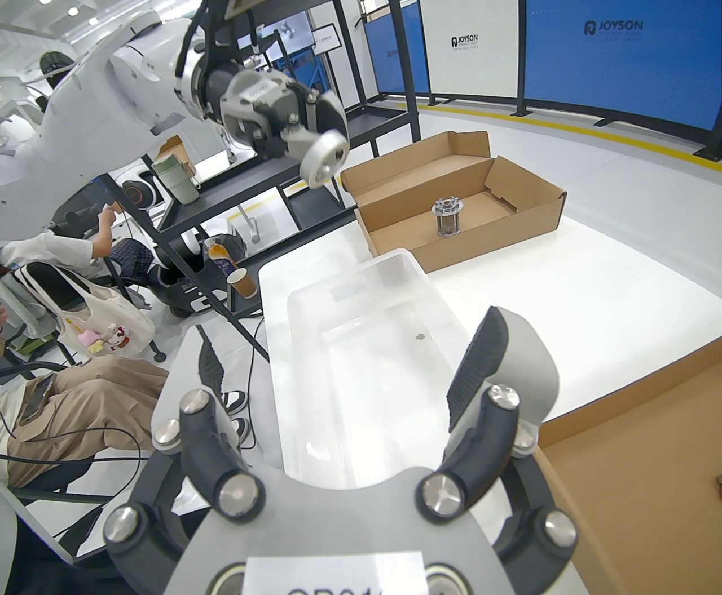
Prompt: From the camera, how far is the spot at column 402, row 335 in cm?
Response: 40.9 cm.

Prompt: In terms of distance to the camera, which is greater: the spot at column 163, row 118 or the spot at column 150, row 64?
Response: The spot at column 163, row 118.

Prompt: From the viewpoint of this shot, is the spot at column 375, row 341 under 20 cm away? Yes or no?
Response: No.

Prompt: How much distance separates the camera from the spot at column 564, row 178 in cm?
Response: 146.9 cm.

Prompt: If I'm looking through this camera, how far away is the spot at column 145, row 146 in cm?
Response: 33.3 cm.

